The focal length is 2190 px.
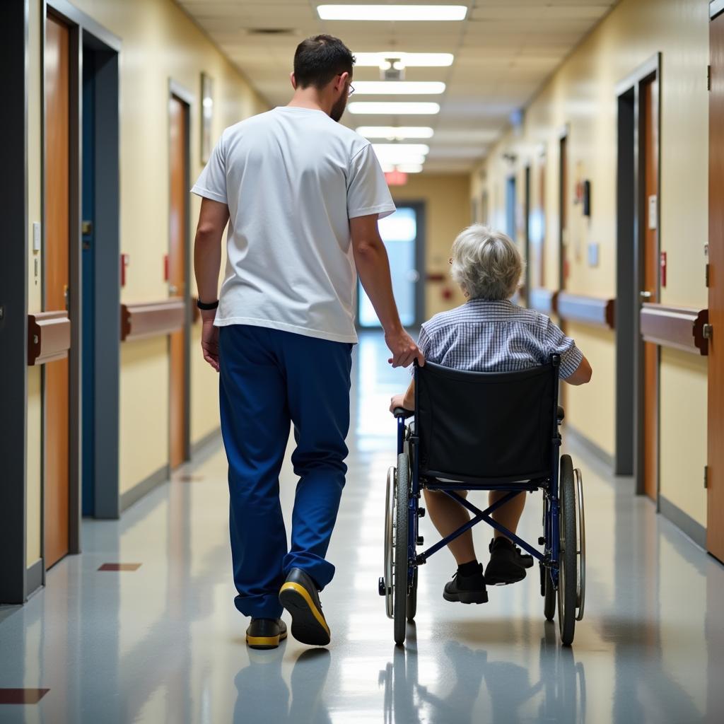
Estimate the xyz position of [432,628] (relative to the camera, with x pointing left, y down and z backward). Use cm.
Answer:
(-21, 80, -657)

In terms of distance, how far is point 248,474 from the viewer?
605 centimetres

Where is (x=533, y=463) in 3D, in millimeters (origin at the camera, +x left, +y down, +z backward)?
(-466, 276, -5934)

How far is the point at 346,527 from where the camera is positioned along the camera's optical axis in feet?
31.2

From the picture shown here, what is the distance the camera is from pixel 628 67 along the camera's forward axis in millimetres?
12219

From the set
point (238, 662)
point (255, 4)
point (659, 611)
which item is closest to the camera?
point (238, 662)

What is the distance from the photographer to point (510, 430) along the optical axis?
5.89 metres

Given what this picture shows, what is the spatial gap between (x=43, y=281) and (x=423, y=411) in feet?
7.66

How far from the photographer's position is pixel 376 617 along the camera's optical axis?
6823 mm

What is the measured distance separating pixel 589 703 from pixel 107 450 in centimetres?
512

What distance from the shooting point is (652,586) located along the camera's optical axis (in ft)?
25.3

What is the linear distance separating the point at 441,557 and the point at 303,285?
278cm

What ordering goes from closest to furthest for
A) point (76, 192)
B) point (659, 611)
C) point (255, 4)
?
point (659, 611) → point (76, 192) → point (255, 4)

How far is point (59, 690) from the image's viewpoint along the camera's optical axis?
5521 millimetres

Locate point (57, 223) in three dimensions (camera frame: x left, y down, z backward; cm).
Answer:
(120, -54, -861)

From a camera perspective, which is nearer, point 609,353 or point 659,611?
point 659,611

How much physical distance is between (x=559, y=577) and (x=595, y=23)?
8.53 m

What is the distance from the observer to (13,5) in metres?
7.14

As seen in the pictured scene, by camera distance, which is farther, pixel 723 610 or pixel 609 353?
pixel 609 353

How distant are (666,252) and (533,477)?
4661mm

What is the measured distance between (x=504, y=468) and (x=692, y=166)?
3840mm

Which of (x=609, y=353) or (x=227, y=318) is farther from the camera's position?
(x=609, y=353)

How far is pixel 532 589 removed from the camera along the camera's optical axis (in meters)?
7.59
